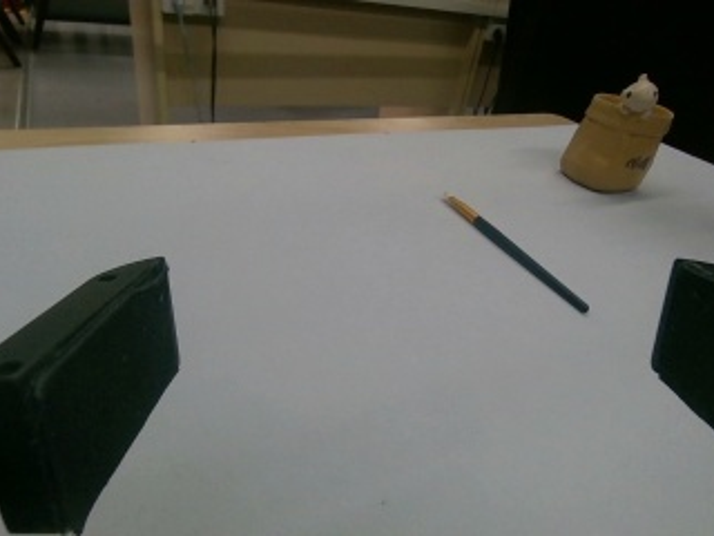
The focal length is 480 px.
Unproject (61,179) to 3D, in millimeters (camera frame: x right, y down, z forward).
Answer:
(-202, -60, 329)

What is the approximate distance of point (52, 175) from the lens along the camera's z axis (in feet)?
1.09

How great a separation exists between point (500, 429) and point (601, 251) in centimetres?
21.0

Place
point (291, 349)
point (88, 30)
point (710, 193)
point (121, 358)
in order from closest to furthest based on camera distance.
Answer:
point (121, 358), point (291, 349), point (710, 193), point (88, 30)

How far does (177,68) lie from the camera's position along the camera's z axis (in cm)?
147.3

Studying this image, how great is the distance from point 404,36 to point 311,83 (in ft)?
1.24

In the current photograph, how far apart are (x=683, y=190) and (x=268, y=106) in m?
1.42

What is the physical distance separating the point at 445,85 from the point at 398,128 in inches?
56.50

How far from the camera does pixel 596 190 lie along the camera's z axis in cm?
45.5

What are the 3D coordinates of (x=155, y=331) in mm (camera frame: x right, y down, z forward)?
(-34, 11, 81)

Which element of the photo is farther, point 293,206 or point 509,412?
point 293,206

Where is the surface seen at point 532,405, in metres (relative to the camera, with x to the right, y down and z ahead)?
(0.081, 0.063, 0.221)

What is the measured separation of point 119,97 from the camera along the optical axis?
8.166 feet

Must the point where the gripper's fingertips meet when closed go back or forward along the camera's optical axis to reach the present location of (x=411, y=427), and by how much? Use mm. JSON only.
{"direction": "forward", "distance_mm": 90}

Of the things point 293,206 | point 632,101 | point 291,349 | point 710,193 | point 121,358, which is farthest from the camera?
point 710,193

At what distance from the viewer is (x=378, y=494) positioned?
17.6 centimetres

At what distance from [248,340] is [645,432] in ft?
0.62

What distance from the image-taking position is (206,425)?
19.0 cm

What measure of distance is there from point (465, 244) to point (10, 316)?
0.26 meters

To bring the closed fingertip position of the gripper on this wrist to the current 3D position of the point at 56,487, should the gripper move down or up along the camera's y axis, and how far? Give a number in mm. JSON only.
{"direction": "down", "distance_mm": 20}

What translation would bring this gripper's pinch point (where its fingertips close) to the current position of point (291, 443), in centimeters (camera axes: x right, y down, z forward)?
(-3.7, 6.2, 7.6)

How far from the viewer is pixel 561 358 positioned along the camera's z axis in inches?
9.90

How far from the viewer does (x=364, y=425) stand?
0.20 meters

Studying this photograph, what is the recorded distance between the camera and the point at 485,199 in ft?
1.33

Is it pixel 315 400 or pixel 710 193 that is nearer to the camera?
pixel 315 400

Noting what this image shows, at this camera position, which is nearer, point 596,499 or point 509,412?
point 596,499

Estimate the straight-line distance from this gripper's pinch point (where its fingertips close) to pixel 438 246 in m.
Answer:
0.22
